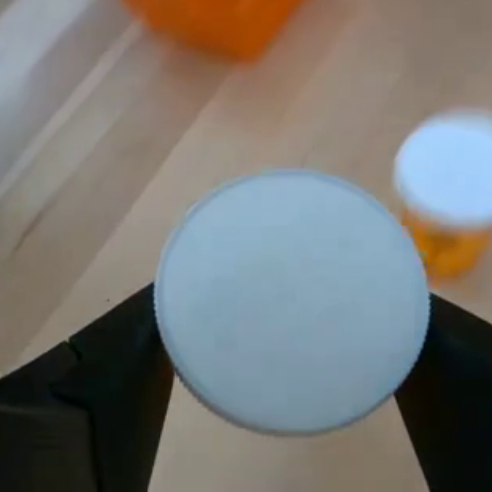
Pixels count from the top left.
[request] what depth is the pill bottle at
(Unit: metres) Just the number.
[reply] 0.092
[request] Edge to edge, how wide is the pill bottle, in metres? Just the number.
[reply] 0.049
